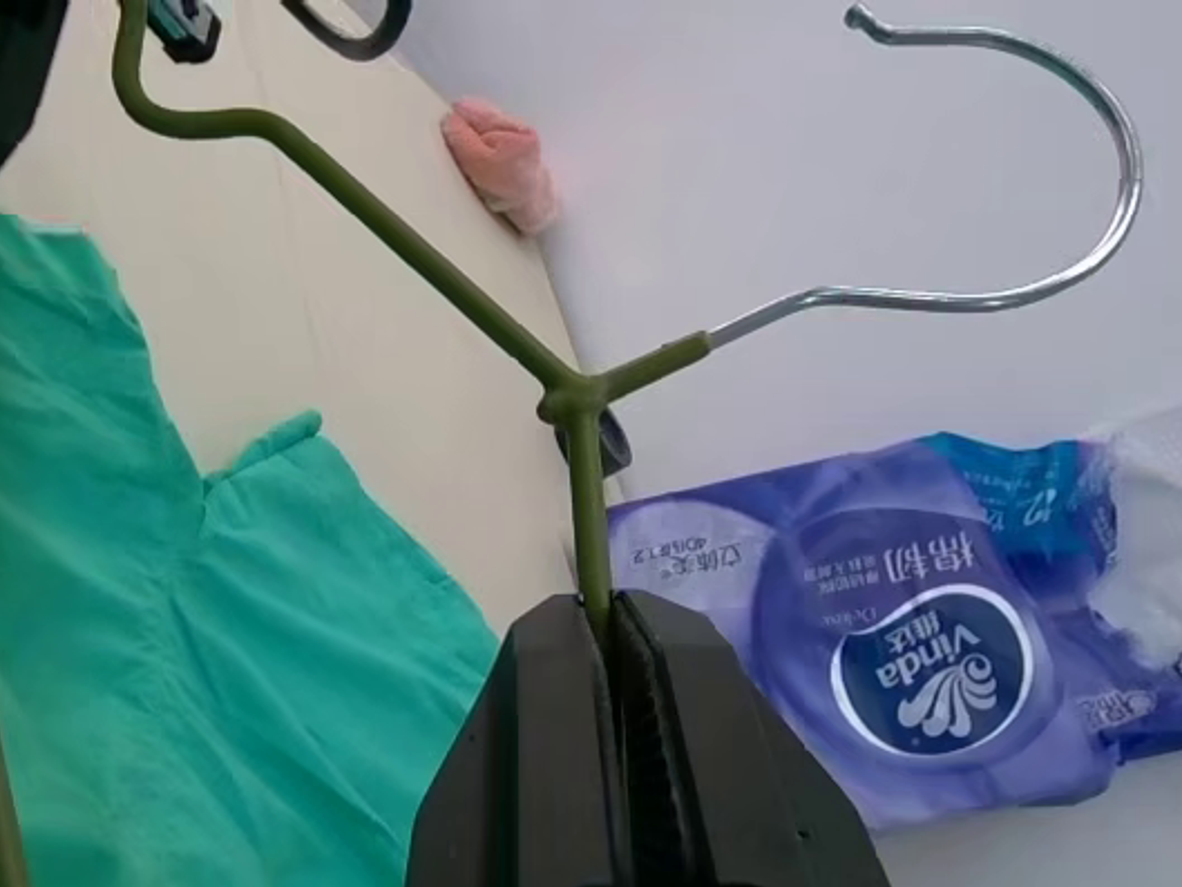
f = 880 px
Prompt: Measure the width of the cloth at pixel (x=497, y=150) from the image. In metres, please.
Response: around 0.069 m

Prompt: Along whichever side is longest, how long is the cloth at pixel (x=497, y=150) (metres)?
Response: around 0.143 m

